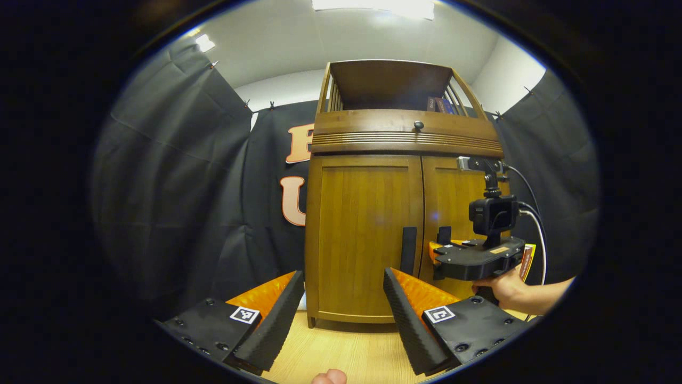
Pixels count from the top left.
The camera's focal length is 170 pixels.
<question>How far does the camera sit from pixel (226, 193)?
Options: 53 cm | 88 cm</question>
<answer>88 cm</answer>
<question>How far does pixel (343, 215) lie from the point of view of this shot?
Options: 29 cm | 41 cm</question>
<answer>41 cm</answer>
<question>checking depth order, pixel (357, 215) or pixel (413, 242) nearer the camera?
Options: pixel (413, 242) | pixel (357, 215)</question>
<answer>pixel (413, 242)</answer>
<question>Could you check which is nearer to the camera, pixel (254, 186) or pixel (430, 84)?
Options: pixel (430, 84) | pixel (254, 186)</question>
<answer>pixel (430, 84)</answer>
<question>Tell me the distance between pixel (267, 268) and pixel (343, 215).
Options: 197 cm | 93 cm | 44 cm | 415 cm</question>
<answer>93 cm</answer>
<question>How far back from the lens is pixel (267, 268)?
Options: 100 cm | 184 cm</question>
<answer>100 cm</answer>
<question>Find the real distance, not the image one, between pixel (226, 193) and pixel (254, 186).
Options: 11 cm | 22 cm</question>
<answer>22 cm</answer>
